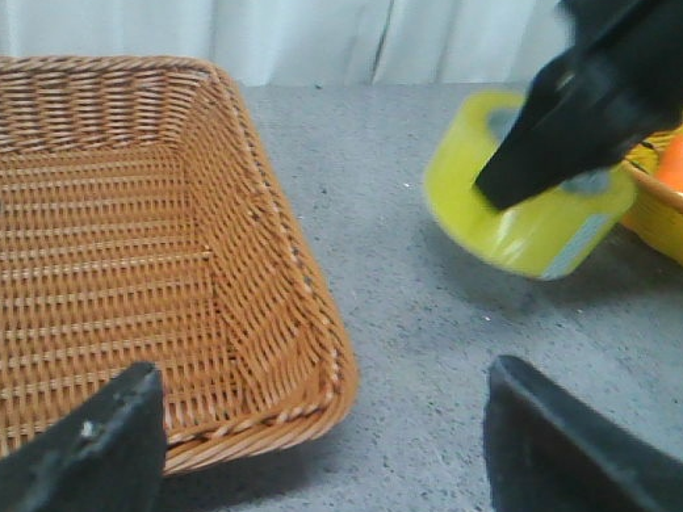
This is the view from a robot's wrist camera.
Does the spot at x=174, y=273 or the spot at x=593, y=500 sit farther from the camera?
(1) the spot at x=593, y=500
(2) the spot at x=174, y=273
(2)
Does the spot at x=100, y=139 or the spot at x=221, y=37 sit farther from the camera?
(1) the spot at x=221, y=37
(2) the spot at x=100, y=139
(1)
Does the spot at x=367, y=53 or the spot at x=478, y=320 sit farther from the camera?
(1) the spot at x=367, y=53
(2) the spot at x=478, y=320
(1)
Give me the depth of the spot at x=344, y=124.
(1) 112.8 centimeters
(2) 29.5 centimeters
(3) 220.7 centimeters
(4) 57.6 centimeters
(4)
